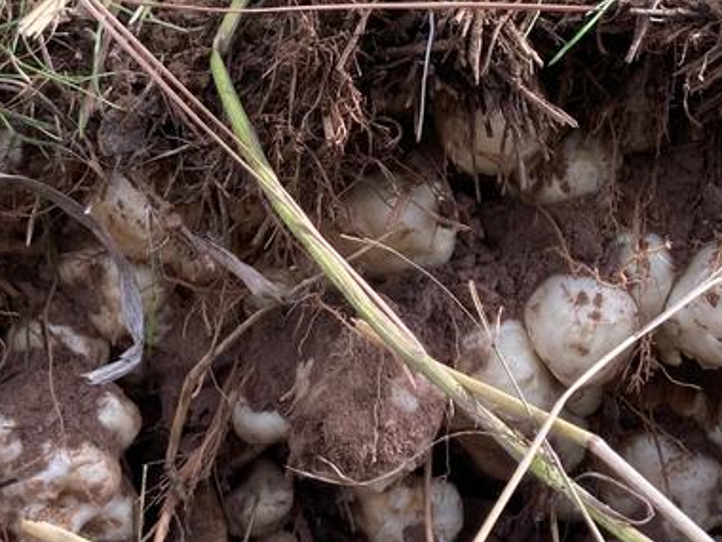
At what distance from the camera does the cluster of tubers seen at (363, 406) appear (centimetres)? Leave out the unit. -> 83.0
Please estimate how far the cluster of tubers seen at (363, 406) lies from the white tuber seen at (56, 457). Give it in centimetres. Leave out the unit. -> 12.1
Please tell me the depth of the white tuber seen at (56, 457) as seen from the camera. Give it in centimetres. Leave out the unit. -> 82.9
